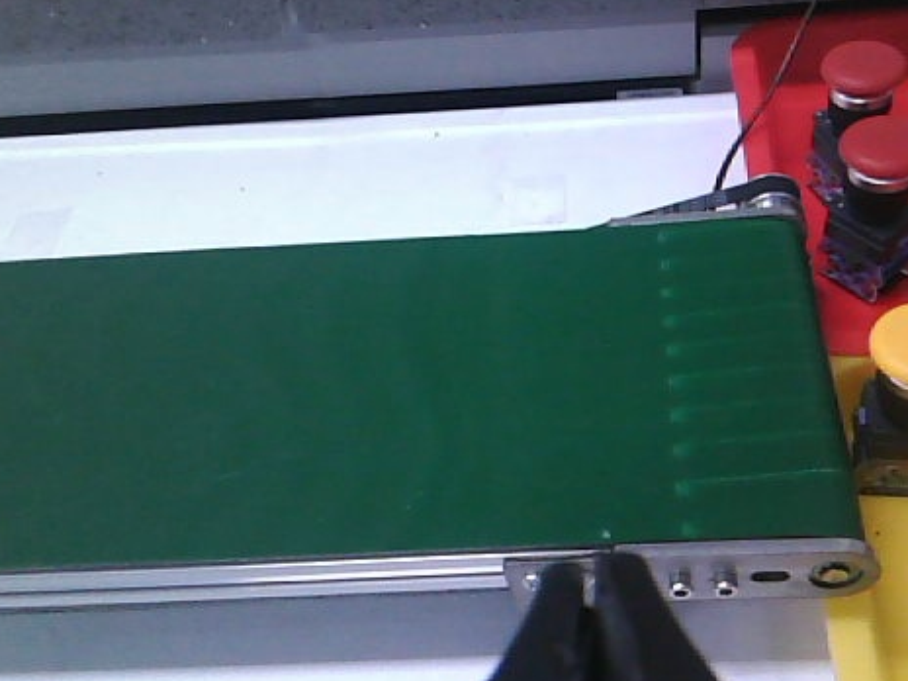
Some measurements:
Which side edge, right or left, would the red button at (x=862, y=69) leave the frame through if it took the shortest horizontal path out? right
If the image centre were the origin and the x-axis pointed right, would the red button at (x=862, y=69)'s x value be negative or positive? positive
